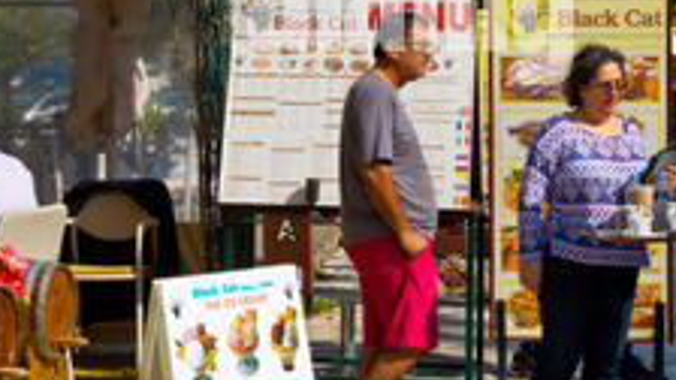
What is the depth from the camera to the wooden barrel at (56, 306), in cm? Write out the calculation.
Edge pixels: (52, 262), (54, 363)
True span across the view ≈ 30.6 cm
Span in pixels = √((54 − 52)² + (363 − 262)²) = 101 px
Focal length ≈ 1450 px
Distance from the camera = focal length × true span / span in pixels = 1450 × 30.6 / 101 = 439.3 cm
